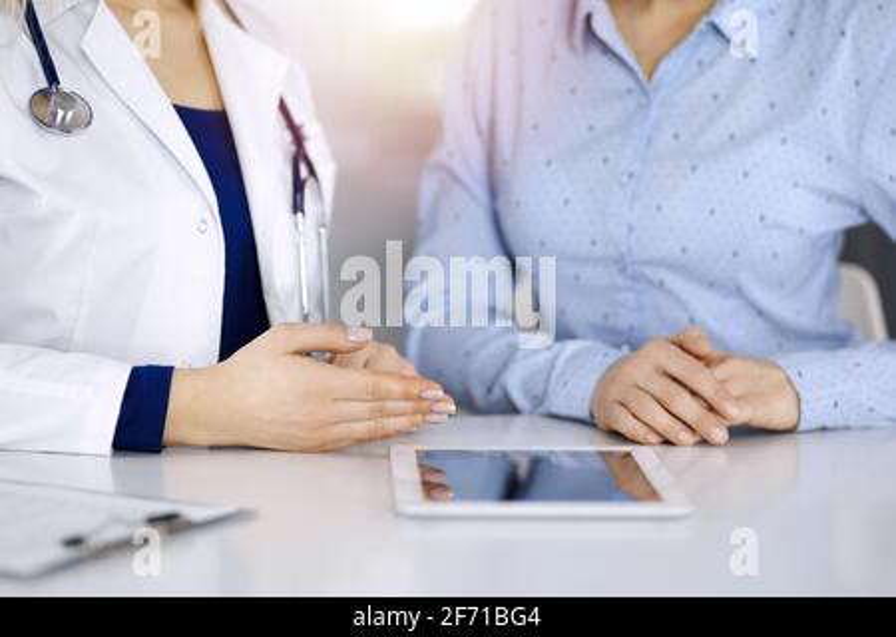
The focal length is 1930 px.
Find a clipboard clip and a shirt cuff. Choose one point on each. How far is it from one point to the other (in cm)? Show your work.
Clipboard clip: at (126, 526), depth: about 116.5 cm
Shirt cuff: at (819, 391), depth: about 158.0 cm
Difference in the image plane: about 50.2 cm
Depth difference = 158.0 - 116.5 = 41.5 cm
Straight-line distance = sqrt(difference in the image plane^2 + depth difference^2) = sqrt(50.2^2 + 41.5^2) = 65.1 cm
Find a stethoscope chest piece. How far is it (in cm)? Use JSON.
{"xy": [60, 110], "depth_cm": 148.7}
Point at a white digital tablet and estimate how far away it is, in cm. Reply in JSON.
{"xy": [532, 482], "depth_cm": 130.1}
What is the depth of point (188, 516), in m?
1.193
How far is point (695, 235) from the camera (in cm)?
171.5
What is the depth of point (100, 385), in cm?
141.5
